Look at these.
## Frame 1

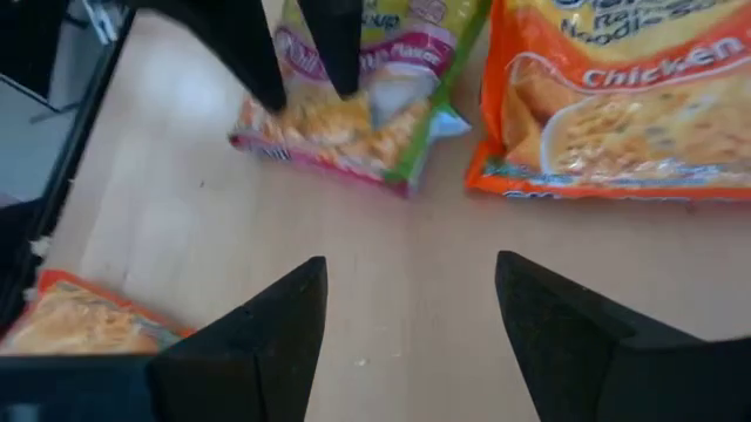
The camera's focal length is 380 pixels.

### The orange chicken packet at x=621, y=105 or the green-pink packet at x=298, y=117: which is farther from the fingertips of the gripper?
The green-pink packet

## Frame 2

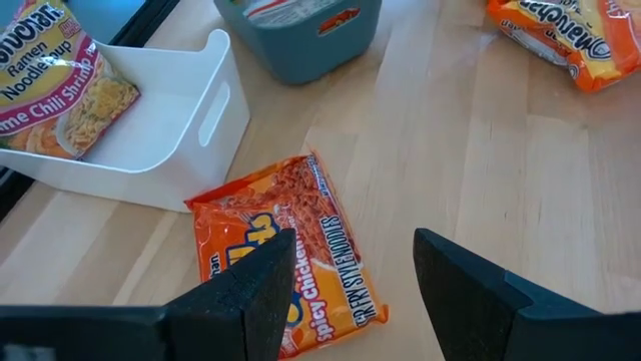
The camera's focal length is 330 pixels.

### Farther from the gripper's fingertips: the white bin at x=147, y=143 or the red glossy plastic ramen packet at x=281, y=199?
The white bin

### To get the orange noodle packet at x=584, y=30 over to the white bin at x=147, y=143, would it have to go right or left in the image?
Left

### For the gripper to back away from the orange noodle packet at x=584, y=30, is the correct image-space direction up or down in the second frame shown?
Down

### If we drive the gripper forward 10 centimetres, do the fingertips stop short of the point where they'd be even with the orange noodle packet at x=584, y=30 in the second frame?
Yes

